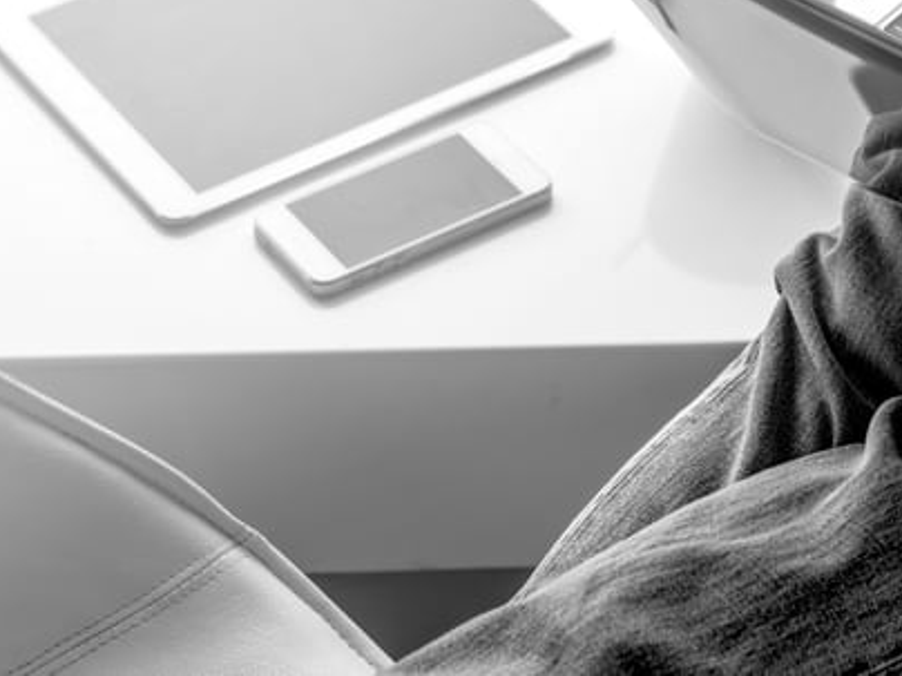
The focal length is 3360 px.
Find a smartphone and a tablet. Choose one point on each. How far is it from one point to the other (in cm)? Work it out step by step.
Smartphone: at (400, 208), depth: about 127.5 cm
Tablet: at (282, 45), depth: about 134.6 cm
Difference in the image plane: about 8.5 cm
Depth difference = 134.6 - 127.5 = 7.1 cm
Straight-line distance = sqrt(difference in the image plane^2 + depth difference^2) = sqrt(8.5^2 + 7.1^2) = 11.1 cm
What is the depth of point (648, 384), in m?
1.240
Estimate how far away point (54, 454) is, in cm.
111.4
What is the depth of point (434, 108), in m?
1.317
